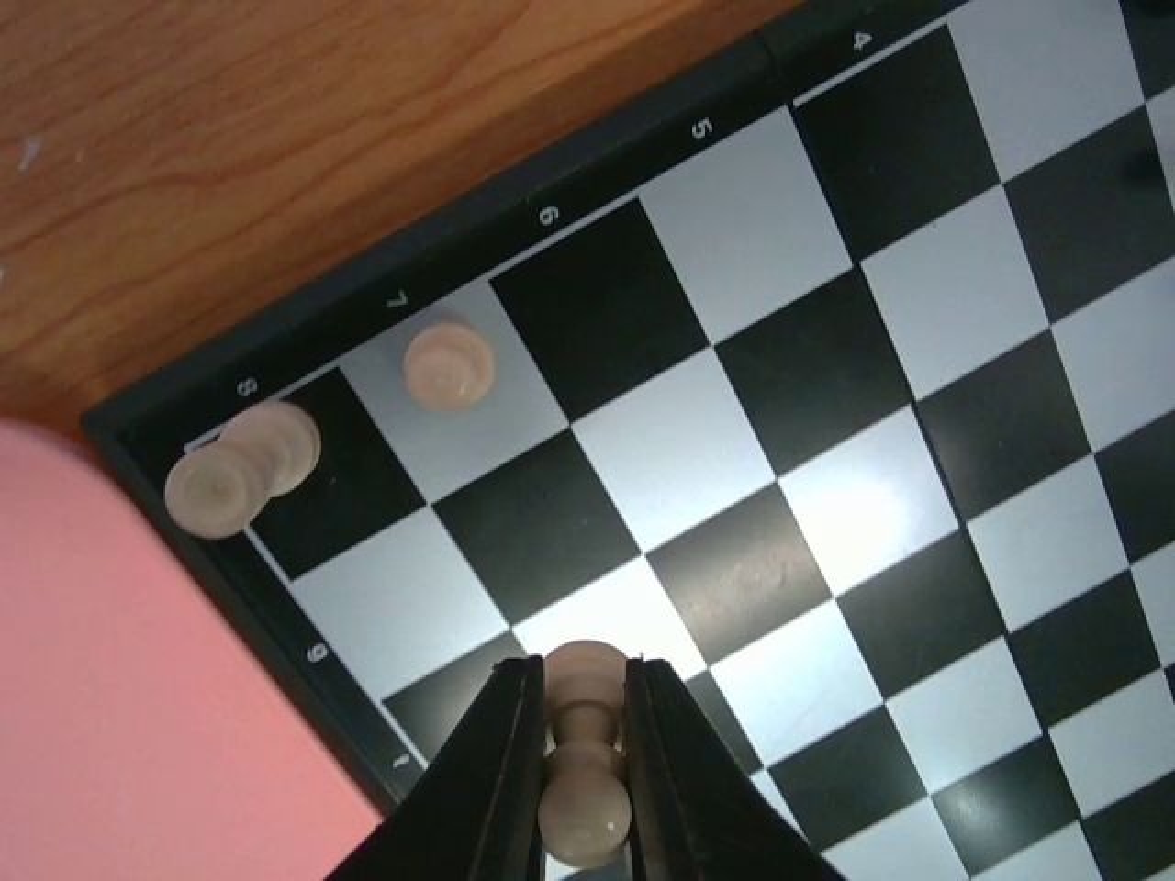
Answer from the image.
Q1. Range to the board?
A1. 147 millimetres.

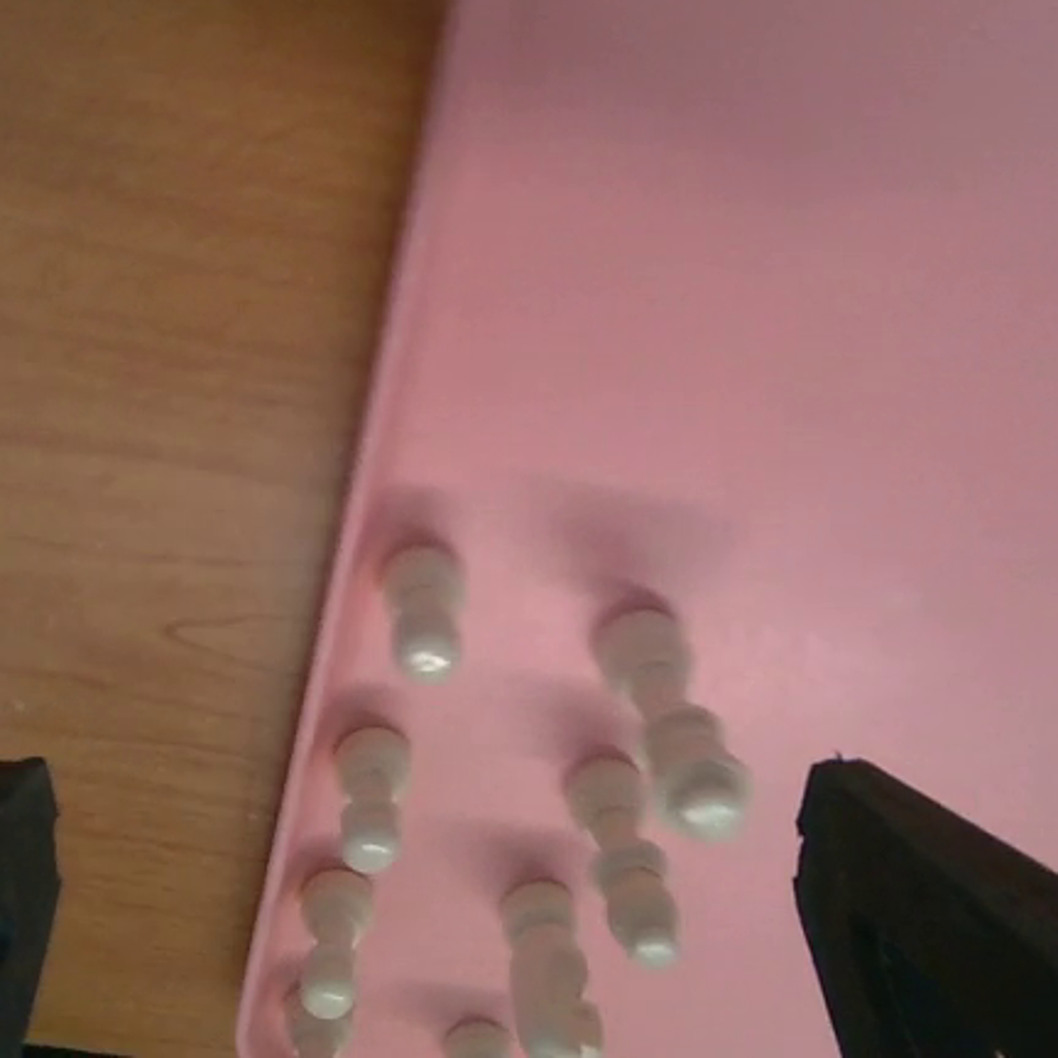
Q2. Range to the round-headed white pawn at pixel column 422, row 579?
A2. 171 millimetres.

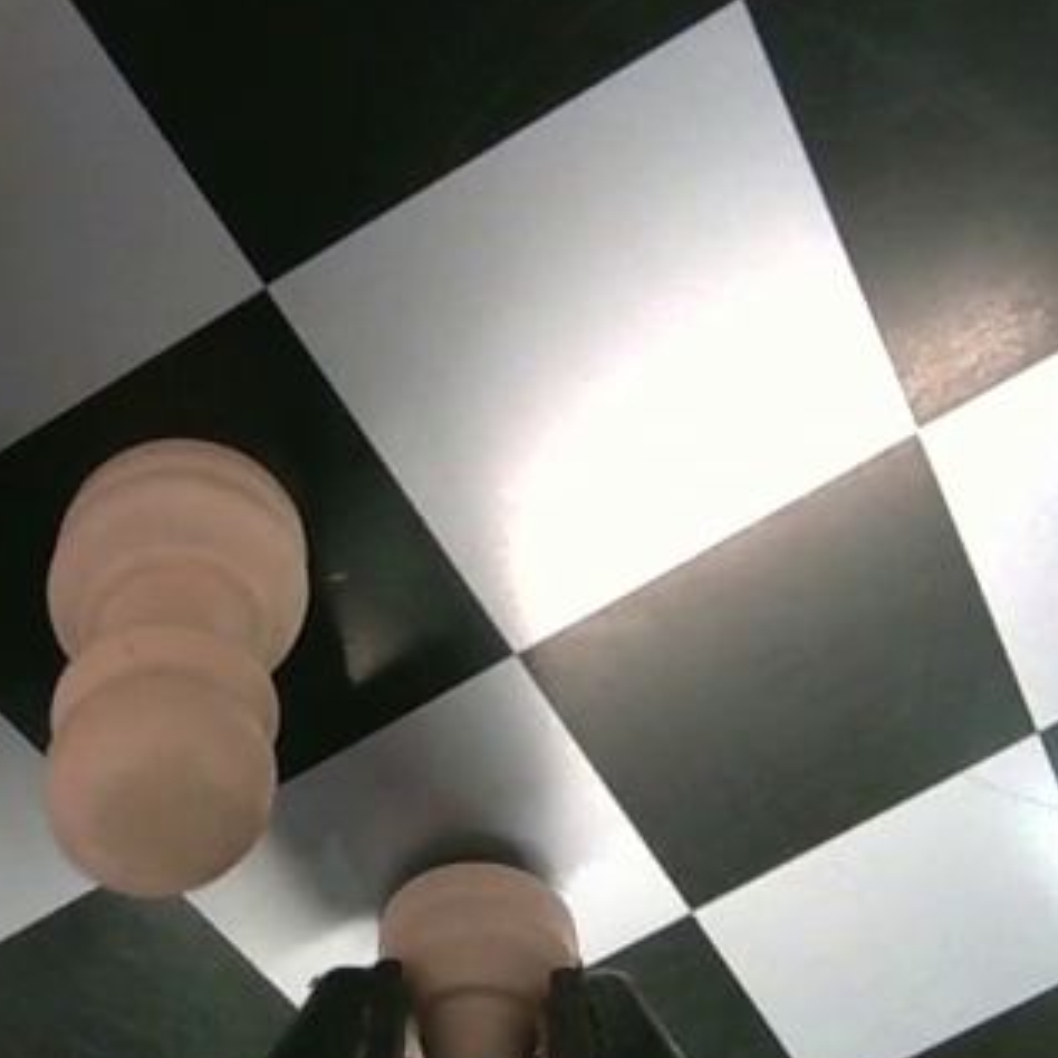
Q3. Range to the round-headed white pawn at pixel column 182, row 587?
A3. 72 millimetres.

